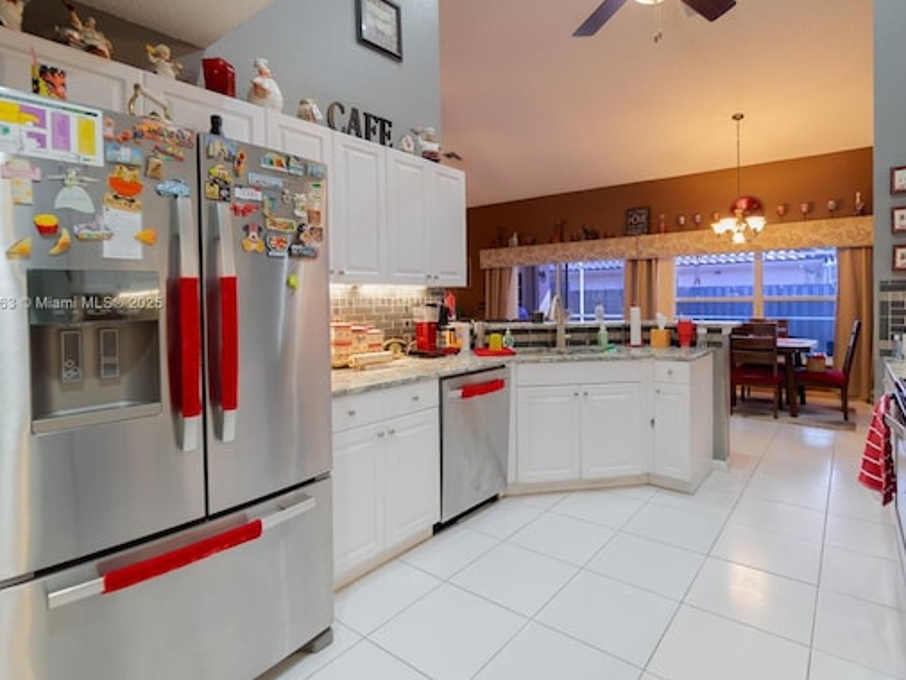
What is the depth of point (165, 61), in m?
2.033
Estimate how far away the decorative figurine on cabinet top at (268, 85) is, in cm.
239.3
